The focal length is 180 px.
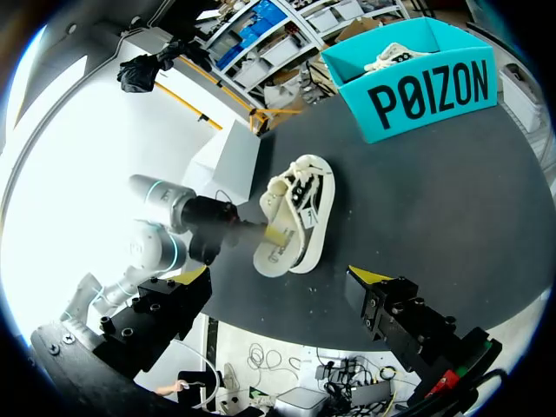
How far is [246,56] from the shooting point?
1.69 meters

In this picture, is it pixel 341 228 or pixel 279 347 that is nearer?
pixel 341 228

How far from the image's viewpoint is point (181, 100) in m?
1.20

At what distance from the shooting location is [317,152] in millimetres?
458

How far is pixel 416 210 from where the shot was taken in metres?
0.24

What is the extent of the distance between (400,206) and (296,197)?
0.18 meters

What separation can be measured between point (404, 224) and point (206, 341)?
195.3 centimetres

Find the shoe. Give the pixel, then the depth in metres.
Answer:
(300, 209), 0.311 metres

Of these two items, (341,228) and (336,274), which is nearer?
(336,274)

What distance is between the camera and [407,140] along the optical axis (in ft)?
0.96

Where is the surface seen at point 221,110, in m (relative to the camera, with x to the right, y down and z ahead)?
(-0.691, -1.174, 1.981)

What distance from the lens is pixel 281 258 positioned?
295 millimetres

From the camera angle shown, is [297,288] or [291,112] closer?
[297,288]

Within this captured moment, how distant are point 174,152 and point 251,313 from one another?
1.75m

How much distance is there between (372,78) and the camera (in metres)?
0.22

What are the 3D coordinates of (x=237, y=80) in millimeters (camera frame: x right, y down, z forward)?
(-501, -1562, 1862)

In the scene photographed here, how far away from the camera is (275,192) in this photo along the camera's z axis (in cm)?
31.8

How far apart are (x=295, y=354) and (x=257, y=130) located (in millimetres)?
2439
